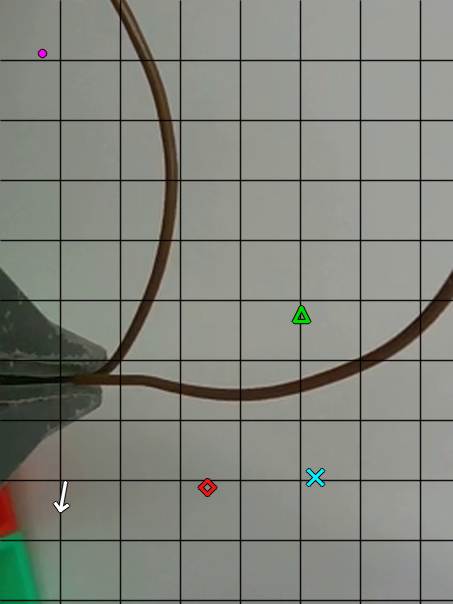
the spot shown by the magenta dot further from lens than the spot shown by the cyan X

yes

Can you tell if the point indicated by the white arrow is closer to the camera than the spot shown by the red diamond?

no

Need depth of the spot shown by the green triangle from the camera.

I'd say 42.3 centimeters.

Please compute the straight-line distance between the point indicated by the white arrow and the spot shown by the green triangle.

Roughly 31.0 centimeters.

